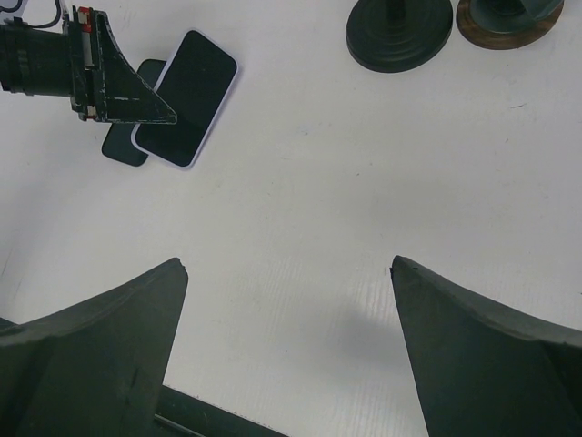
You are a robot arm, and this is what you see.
Q: If the camera had to dodge the brown disc, which way should it dodge, right or left?
A: left
Q: Which way would a fan aimed from the brown disc at the phone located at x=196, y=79 push the air, right or left as seen by the camera?
A: left
Q: Compared with panning right, does panning the camera left carry more or less chance of the phone blocking the middle of the view?
A: more
